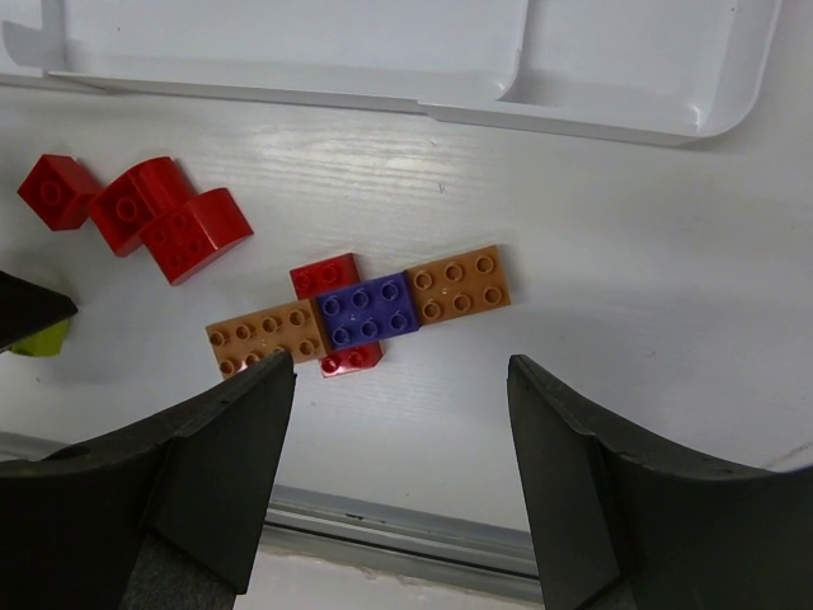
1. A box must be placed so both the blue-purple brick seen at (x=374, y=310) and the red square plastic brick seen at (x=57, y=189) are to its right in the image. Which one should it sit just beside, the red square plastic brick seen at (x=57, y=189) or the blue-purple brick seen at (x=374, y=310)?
the red square plastic brick
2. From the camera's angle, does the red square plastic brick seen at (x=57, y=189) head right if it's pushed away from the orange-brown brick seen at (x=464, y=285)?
no
